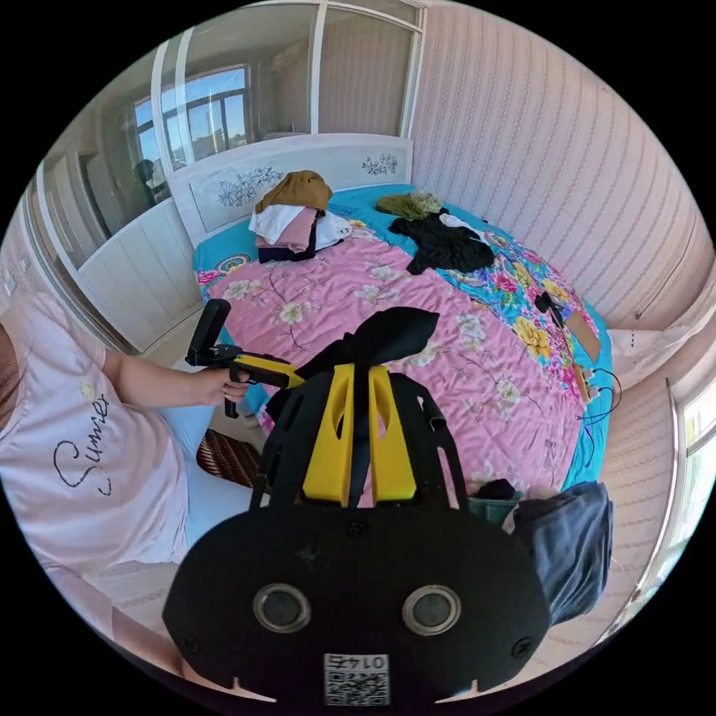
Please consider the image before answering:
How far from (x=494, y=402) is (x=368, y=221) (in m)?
1.095

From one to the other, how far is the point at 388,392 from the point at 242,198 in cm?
142.0

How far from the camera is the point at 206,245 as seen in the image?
898 millimetres

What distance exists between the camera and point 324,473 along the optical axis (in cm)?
6.4

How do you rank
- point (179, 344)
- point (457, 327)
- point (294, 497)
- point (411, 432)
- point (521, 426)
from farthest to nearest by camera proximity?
point (179, 344), point (457, 327), point (521, 426), point (411, 432), point (294, 497)

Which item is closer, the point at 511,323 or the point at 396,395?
the point at 396,395

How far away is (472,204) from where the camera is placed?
122.4cm

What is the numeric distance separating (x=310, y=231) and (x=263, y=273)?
0.840 ft

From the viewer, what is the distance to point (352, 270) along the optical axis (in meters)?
0.784

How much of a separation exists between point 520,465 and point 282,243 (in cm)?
110.1

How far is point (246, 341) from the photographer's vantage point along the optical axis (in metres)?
0.619

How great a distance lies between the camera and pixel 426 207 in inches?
41.35

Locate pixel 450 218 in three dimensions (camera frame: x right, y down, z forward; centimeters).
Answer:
(55.9, -91.3, 103.9)

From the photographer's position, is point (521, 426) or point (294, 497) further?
point (521, 426)

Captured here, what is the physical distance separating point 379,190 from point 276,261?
114.6cm

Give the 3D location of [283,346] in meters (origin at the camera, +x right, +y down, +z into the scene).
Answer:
(-0.231, -0.061, 0.611)

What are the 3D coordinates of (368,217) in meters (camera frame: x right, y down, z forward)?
(0.052, -0.869, 1.045)

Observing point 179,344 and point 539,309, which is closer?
point 539,309

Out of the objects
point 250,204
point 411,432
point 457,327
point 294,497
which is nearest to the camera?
point 294,497

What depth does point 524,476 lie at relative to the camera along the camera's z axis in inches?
17.73

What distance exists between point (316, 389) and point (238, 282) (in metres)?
0.887

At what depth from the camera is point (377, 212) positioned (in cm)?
109.2

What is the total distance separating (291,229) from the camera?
668mm
